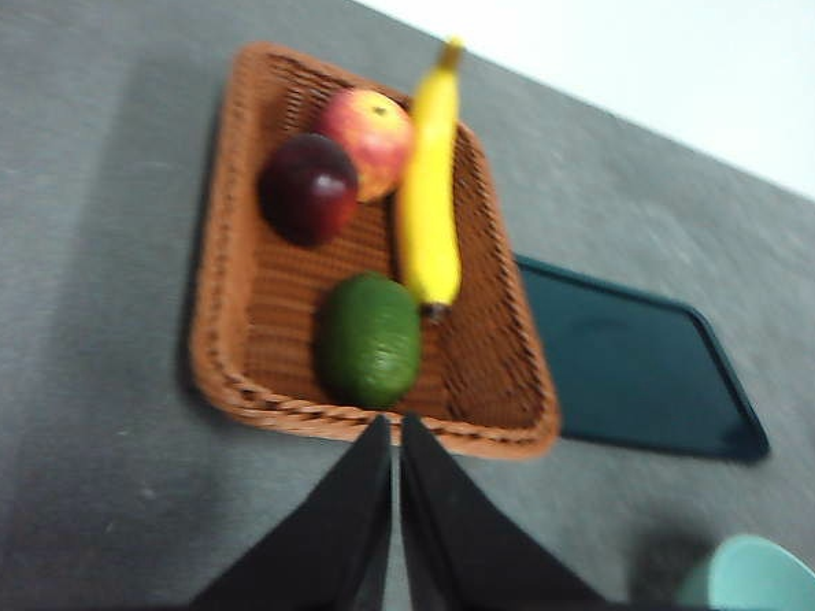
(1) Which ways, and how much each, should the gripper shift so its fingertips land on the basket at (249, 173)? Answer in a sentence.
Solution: In gripper coordinates, the offset from the fingertips to the basket at (249, 173) is 8.8 centimetres left, 0.2 centimetres up and 26.6 centimetres forward.
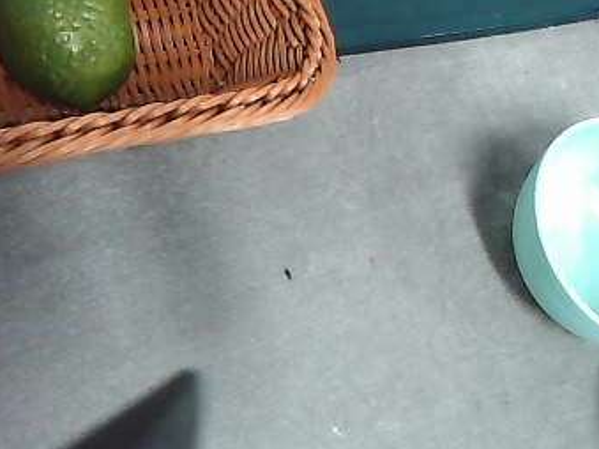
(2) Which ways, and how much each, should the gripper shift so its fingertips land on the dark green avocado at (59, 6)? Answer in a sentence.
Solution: In gripper coordinates, the offset from the fingertips to the dark green avocado at (59, 6) is 12.9 centimetres left, 3.2 centimetres up and 19.8 centimetres forward.
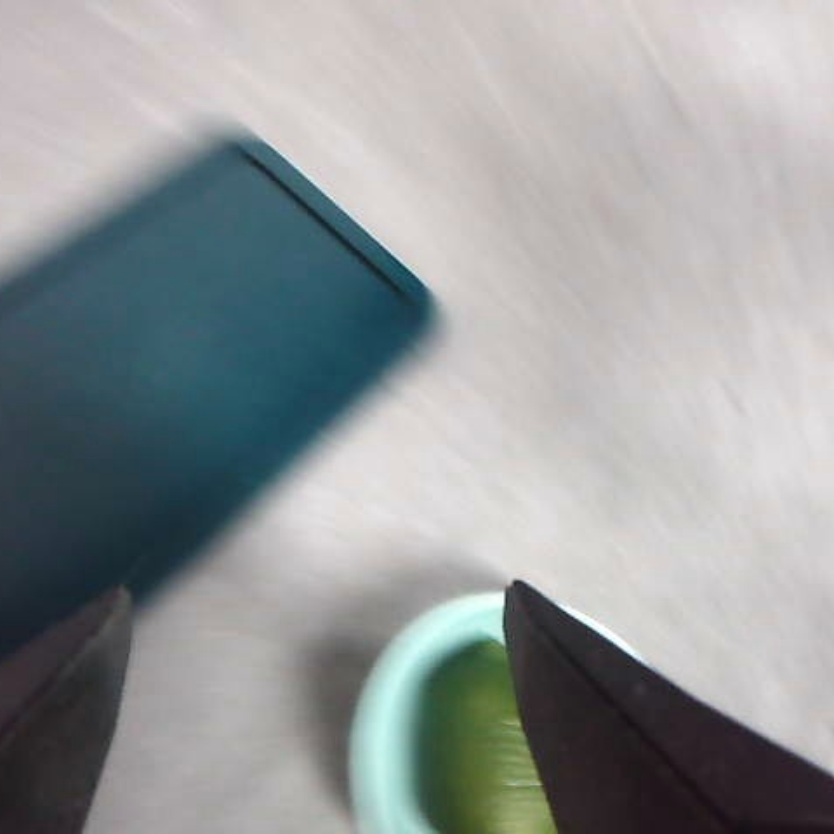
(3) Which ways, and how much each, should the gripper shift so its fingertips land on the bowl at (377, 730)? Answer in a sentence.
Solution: In gripper coordinates, the offset from the fingertips to the bowl at (377, 730) is 2.2 centimetres right, 15.8 centimetres down and 14.9 centimetres forward.
